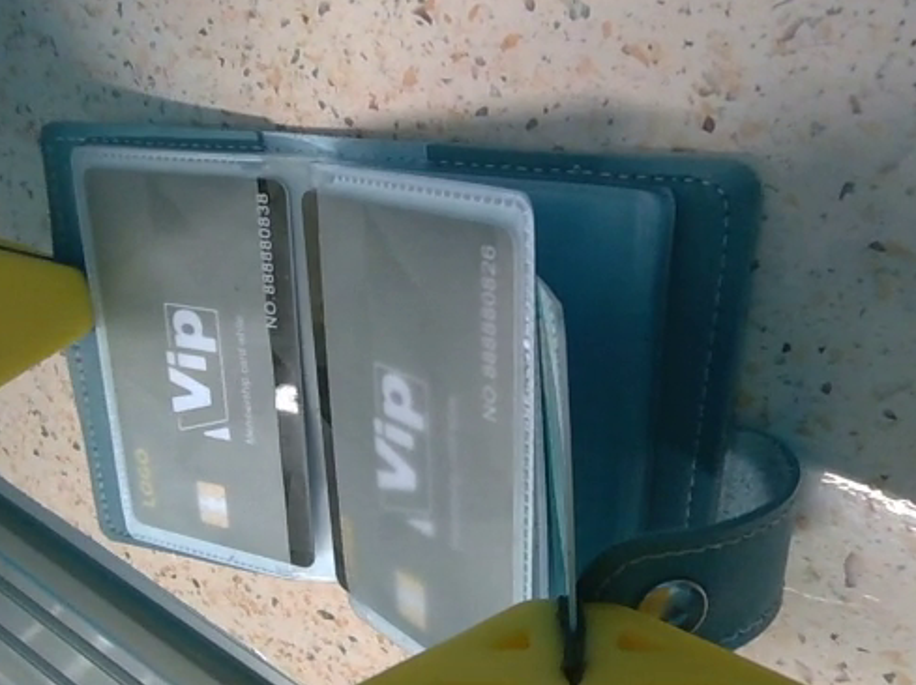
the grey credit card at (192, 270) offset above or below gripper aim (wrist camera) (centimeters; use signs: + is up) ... 2.4
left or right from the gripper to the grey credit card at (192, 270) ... left
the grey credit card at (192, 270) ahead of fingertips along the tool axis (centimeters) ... 7.7
